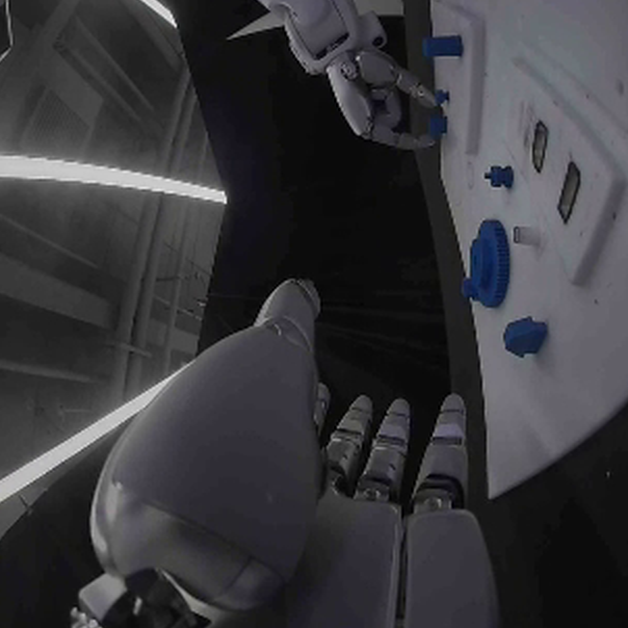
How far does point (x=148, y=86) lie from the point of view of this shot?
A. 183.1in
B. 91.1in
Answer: B.
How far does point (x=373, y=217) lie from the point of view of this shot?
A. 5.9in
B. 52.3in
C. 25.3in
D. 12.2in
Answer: B.
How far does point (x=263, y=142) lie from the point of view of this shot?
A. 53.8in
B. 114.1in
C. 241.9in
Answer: A.
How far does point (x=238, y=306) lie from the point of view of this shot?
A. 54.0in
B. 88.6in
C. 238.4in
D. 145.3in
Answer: A.
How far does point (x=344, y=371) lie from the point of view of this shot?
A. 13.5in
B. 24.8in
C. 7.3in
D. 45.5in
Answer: D.
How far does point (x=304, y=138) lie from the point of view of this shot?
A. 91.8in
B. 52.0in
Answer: B.
